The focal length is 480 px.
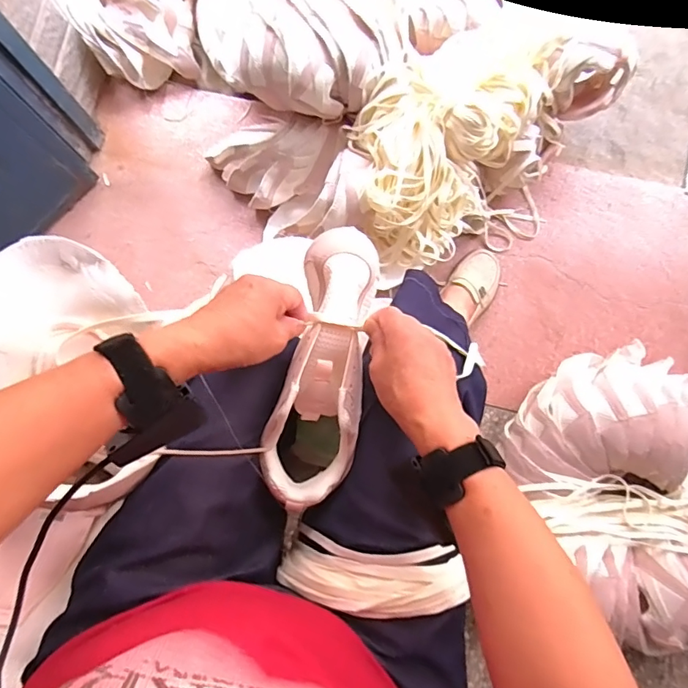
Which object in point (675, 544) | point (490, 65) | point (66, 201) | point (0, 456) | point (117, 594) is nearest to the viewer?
point (0, 456)

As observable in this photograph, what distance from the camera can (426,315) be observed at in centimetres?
60.0

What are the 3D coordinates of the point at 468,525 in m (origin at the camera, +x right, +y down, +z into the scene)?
(0.079, 0.115, 0.305)

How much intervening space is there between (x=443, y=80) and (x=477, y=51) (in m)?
0.112

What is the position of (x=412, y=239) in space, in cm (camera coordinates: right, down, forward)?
(11.8, -17.9, 82.1)

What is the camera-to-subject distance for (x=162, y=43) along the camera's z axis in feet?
3.032

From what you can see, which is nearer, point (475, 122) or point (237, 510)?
point (237, 510)

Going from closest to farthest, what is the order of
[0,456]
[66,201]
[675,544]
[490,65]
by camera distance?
[0,456] < [675,544] < [490,65] < [66,201]

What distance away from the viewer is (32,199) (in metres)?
0.871

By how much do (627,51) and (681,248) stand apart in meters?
0.396

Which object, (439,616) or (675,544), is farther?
(675,544)

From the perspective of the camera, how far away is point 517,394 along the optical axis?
860 mm

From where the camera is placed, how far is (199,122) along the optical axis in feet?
3.229

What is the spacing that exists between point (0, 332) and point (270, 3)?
65.5 cm

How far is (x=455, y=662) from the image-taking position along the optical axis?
393 mm

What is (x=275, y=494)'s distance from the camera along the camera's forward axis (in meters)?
0.424

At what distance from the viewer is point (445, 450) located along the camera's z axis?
32.3 cm

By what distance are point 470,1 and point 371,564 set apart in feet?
2.823

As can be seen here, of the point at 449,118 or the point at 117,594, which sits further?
the point at 449,118

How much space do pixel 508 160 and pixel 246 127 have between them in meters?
0.520

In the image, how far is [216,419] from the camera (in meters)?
0.420

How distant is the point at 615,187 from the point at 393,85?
50.9cm

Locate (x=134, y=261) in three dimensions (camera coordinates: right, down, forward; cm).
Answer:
(-39.7, -15.7, 91.1)
